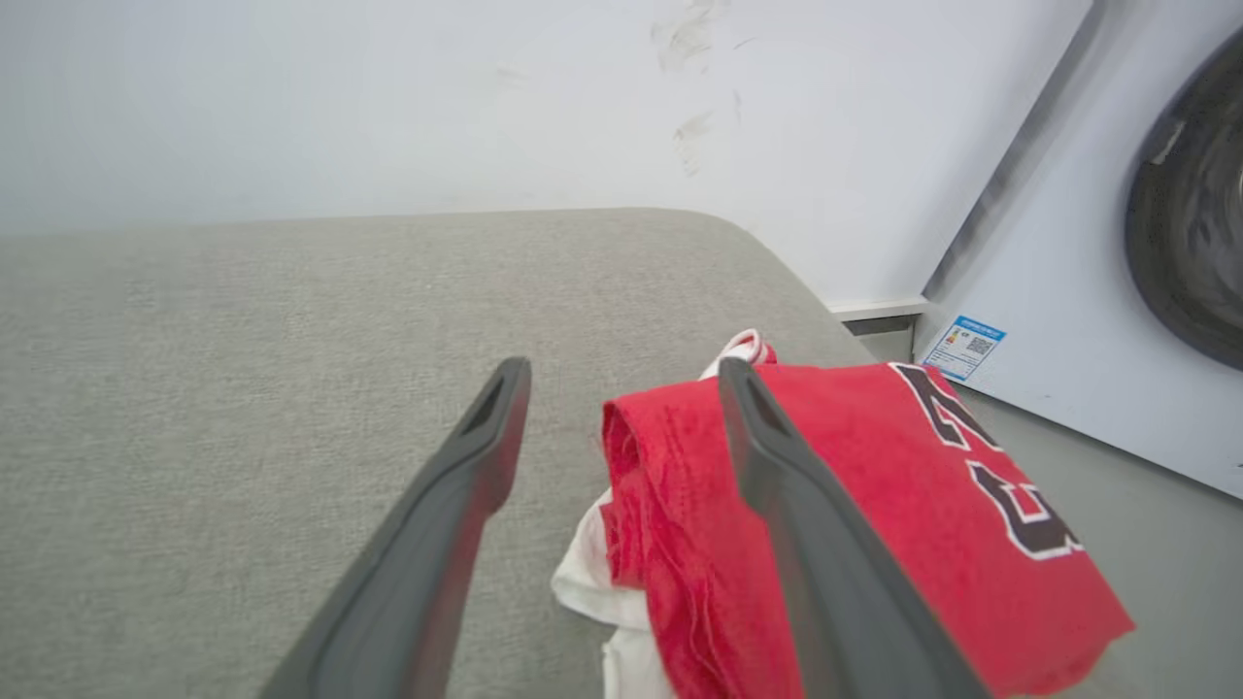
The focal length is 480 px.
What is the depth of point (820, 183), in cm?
64.4
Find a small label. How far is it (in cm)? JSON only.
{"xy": [963, 346], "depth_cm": 76.2}
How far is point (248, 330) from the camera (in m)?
0.235
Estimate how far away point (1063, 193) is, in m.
0.597
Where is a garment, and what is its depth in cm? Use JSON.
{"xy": [874, 467], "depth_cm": 16.5}
